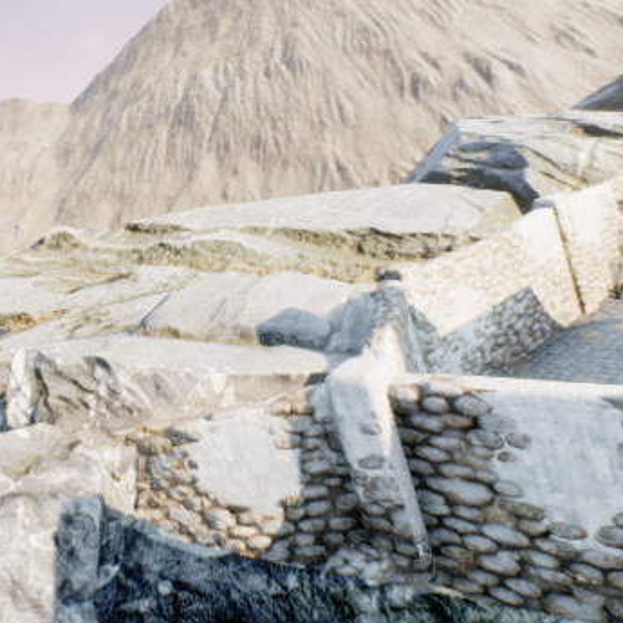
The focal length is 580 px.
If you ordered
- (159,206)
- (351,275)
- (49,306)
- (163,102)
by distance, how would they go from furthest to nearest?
(163,102) → (159,206) → (351,275) → (49,306)

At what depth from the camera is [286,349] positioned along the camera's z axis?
415 inches

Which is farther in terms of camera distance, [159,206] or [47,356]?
[159,206]

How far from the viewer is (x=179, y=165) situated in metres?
59.1

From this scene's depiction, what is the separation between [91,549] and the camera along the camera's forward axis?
641cm

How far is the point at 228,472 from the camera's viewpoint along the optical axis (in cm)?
799

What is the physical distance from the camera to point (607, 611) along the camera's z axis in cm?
674

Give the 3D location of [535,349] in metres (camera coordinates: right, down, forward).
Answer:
(5.31, 0.77, 15.69)

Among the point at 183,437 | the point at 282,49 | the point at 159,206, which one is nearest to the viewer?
the point at 183,437

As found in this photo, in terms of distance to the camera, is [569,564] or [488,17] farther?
[488,17]

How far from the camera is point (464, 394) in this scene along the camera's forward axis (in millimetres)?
6729

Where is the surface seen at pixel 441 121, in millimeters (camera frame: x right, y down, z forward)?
(10907, -16425, 50127)

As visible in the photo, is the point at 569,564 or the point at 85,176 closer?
the point at 569,564

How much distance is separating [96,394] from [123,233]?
11040 mm

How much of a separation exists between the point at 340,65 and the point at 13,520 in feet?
197

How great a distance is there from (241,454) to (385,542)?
6.47ft

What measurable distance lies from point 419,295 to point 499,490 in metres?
6.41

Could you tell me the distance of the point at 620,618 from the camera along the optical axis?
6.69 meters

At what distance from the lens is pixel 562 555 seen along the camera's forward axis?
267 inches

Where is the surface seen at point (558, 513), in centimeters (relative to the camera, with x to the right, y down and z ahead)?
(235, 191, 664)

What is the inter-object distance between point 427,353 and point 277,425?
6.02 metres

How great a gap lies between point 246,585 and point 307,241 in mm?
13046

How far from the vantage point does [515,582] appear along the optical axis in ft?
23.6
